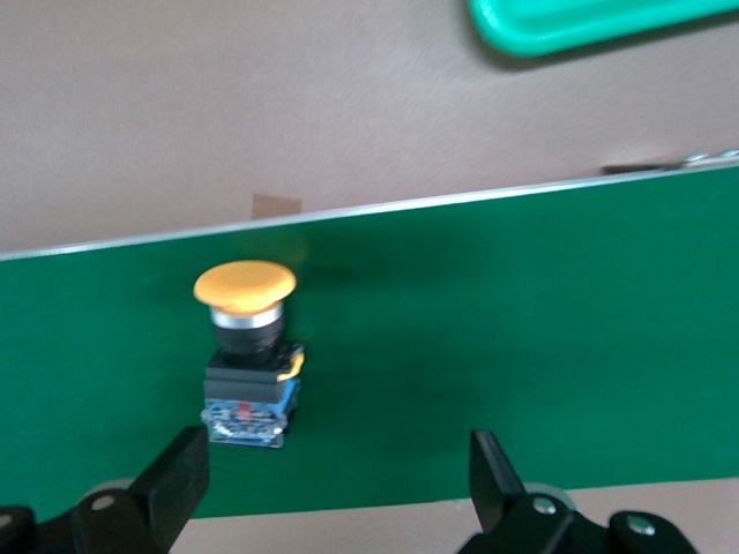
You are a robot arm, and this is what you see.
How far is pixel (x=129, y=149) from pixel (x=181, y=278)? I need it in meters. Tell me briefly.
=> Around 0.111 metres, point to point.
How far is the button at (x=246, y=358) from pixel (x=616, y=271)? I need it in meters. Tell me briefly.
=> Around 0.162 metres, point to point.
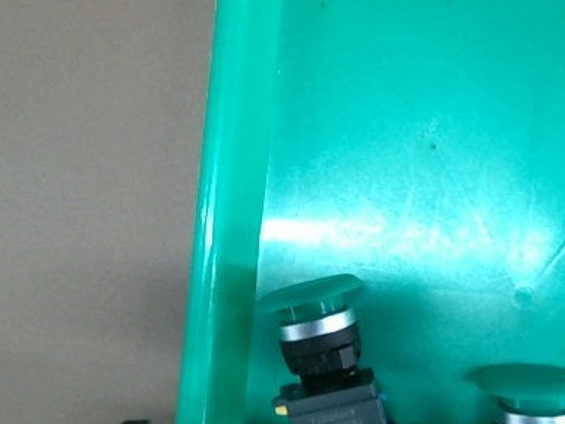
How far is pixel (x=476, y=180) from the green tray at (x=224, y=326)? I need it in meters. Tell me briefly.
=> Around 0.114 metres, point to point.
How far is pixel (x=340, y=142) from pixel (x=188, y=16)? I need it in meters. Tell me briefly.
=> Around 0.085 metres, point to point.
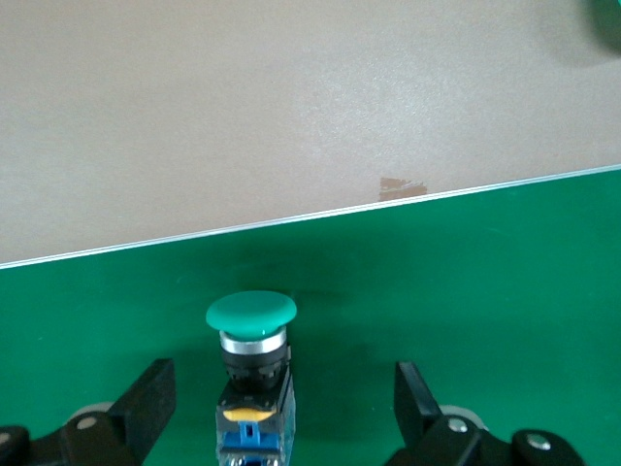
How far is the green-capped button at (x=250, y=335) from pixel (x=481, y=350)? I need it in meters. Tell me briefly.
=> Around 0.108 metres, point to point.
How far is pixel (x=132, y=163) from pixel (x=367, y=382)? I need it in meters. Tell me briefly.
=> Around 0.201 metres, point to point.
